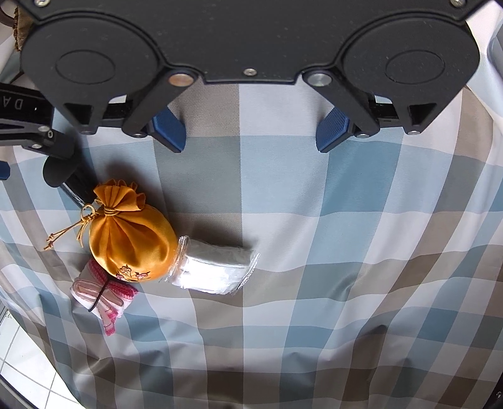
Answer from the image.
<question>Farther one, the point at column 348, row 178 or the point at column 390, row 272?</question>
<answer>the point at column 390, row 272</answer>
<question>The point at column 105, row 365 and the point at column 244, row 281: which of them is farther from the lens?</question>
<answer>the point at column 105, row 365</answer>
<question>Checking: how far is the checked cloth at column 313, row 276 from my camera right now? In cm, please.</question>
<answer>23.4 cm</answer>
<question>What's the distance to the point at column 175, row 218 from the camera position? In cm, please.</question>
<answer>19.3 cm</answer>
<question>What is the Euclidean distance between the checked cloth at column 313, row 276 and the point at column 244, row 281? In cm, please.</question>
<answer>7.4 cm</answer>
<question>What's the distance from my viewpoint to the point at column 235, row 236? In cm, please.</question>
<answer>20.1 cm</answer>
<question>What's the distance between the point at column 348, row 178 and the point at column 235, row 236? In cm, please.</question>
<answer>10.5 cm</answer>
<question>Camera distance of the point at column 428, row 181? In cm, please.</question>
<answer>16.6 cm</answer>
